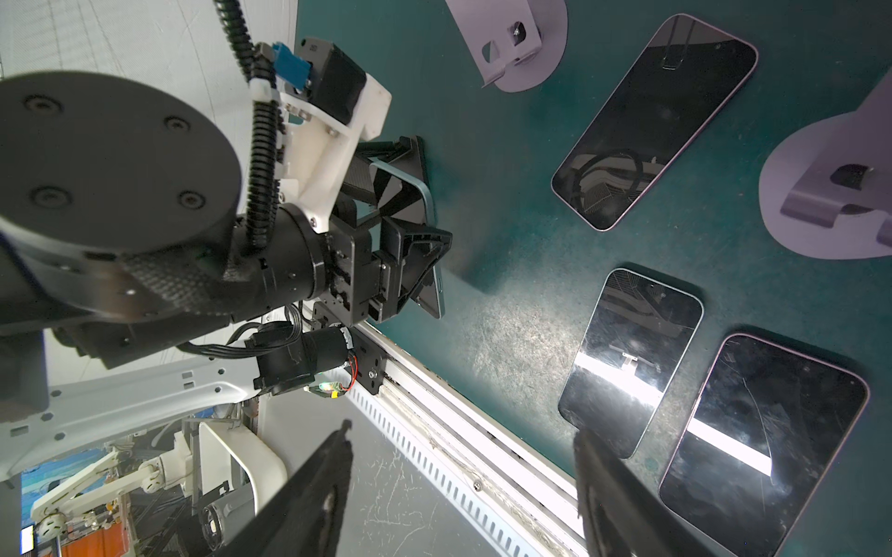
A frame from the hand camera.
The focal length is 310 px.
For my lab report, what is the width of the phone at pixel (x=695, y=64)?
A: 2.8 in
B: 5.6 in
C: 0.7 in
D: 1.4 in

A

